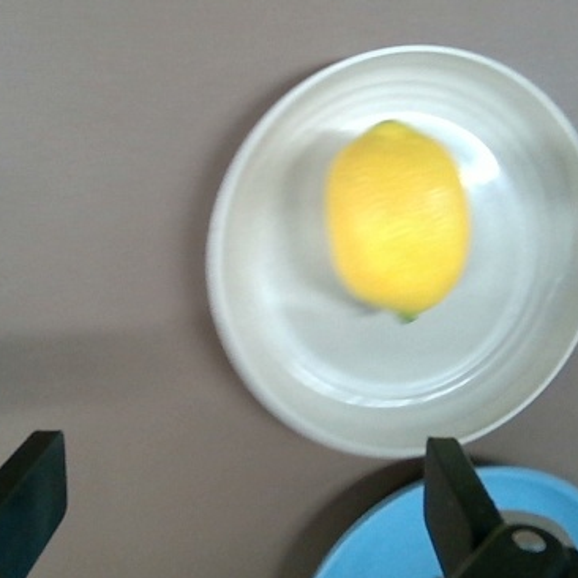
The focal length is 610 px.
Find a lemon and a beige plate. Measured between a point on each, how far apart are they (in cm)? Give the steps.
Lemon: pixel (398, 220), depth ≈ 24.5 cm
Beige plate: pixel (532, 371), depth ≈ 31.5 cm
Offset in the image plane ≈ 11.3 cm
Depth offset = 31.5 − 24.5 = 7.0 cm
Distance = √(offset in the image plane² + depth offset²) = √(11.3² + 7.0²) = 13.3 cm
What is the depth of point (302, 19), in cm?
29.1
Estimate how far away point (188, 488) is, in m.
0.309
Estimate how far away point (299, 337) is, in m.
0.303
